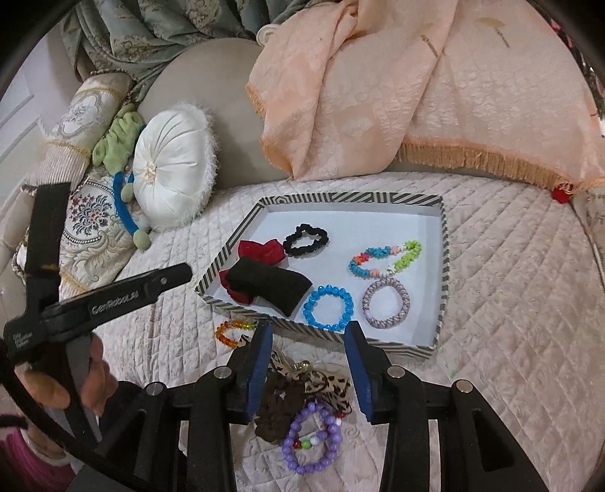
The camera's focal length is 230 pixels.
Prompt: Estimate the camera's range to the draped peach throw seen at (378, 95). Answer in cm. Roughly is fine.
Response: The depth is 31 centimetres.

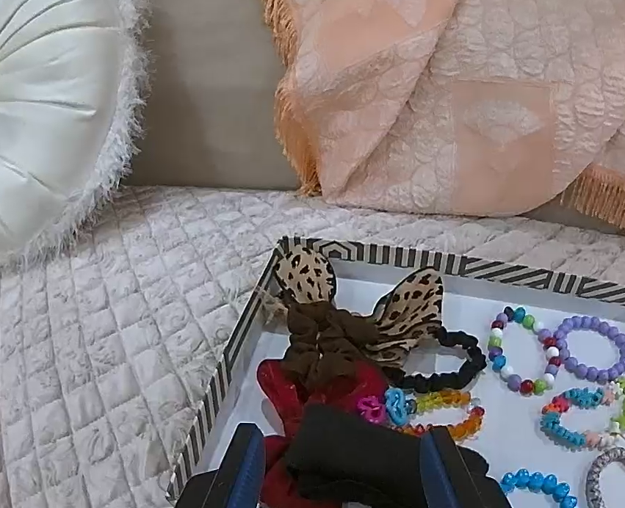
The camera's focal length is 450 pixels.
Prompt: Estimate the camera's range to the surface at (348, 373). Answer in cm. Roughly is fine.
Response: The depth is 25 centimetres.

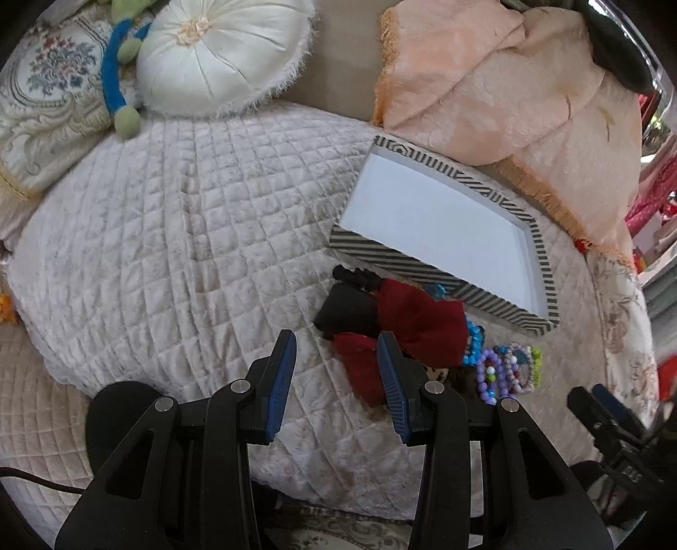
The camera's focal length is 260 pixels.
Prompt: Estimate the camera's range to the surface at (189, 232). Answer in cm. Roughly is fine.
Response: The depth is 25 centimetres.

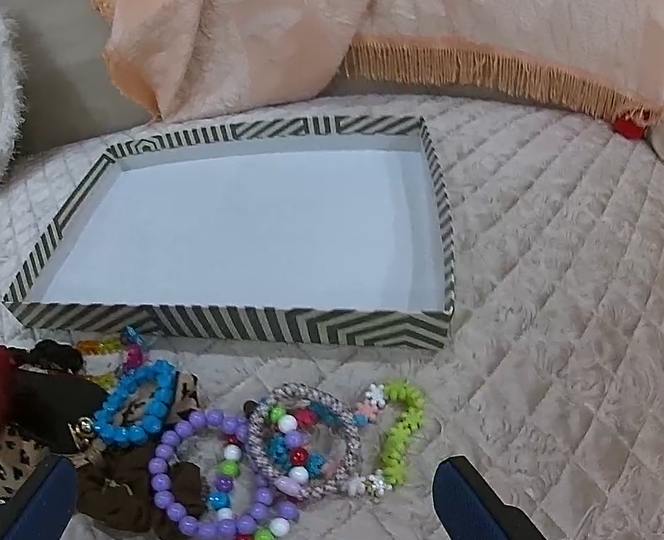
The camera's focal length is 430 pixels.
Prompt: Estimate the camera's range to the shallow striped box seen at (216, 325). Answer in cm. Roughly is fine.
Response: The depth is 25 centimetres.

